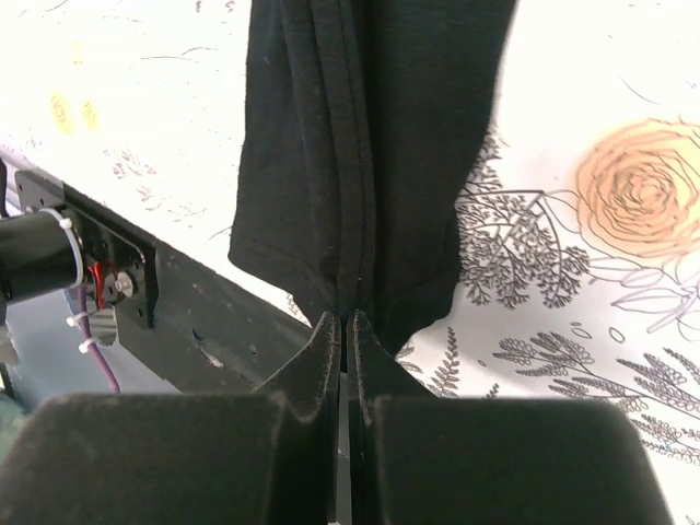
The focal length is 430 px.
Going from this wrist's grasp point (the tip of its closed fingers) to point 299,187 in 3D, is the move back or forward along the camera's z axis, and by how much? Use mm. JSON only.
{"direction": "forward", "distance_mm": 41}

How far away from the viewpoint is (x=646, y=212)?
123 mm

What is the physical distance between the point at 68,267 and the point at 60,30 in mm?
163

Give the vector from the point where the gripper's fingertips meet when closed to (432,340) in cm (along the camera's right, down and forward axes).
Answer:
(3.6, 1.1, 3.0)

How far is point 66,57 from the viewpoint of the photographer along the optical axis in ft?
0.920

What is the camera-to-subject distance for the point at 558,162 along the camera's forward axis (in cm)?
13.2

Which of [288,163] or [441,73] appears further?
[288,163]

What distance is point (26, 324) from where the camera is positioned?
0.514 metres

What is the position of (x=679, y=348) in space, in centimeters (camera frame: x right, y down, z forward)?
(10.0, 2.4, 12.8)

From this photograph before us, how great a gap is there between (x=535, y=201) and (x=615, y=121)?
0.103 feet

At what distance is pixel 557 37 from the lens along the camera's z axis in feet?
0.403

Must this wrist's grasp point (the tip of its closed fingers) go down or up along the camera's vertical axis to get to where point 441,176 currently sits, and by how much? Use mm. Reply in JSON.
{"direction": "up", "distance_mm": 51}

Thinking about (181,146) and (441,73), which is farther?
(181,146)

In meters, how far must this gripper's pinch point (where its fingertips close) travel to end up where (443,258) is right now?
0.044

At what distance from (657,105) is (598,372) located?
85mm

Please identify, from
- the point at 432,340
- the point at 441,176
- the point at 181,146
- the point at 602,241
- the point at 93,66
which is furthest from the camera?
the point at 93,66

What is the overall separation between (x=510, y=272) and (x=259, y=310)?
142mm

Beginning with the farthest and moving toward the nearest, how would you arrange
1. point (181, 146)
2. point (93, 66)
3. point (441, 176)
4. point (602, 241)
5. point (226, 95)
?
point (93, 66) > point (181, 146) > point (226, 95) > point (441, 176) > point (602, 241)

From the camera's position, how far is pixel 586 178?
0.129 metres

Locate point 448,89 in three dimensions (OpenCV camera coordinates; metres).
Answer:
(0.033, -0.059, 0.142)

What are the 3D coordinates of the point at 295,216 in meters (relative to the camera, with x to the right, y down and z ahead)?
(-0.025, -0.023, 0.196)

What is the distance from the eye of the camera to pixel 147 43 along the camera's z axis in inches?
8.99

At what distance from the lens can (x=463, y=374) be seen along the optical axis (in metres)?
0.176

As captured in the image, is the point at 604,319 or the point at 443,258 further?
the point at 443,258

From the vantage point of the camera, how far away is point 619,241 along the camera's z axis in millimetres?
129

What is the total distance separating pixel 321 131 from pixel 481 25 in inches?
2.49

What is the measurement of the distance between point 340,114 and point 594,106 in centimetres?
8.1
